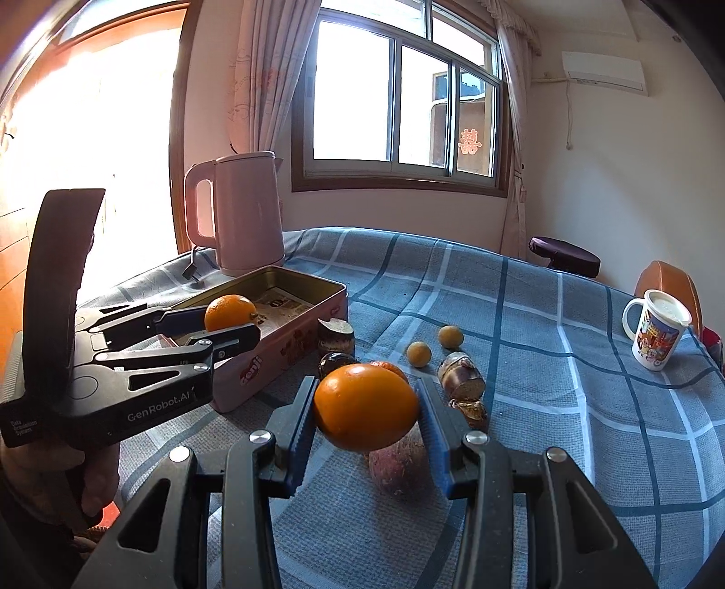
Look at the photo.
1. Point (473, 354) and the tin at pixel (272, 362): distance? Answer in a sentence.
The tin at pixel (272, 362) lies at a distance from point (473, 354) of about 21.6 cm.
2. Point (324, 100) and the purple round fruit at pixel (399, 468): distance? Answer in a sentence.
The purple round fruit at pixel (399, 468) lies at a distance from point (324, 100) of about 151.0 cm.
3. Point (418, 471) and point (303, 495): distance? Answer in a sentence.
Point (303, 495) lies at a distance from point (418, 471) of about 7.9 cm.
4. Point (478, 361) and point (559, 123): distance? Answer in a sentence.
Point (559, 123) lies at a distance from point (478, 361) of about 264.8 cm.
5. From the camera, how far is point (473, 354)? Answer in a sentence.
The camera sees point (473, 354) at a depth of 29.7 cm.
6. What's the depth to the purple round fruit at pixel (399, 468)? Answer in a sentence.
The purple round fruit at pixel (399, 468) sits 13.9 cm from the camera.
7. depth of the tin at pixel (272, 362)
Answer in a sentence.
The tin at pixel (272, 362) is at a depth of 24.6 cm.
